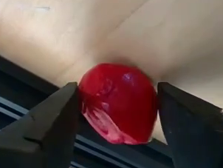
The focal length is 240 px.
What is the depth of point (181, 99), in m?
0.086
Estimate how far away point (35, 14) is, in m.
0.102
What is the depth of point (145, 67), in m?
0.112
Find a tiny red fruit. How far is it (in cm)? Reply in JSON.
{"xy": [117, 102], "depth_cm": 9.8}
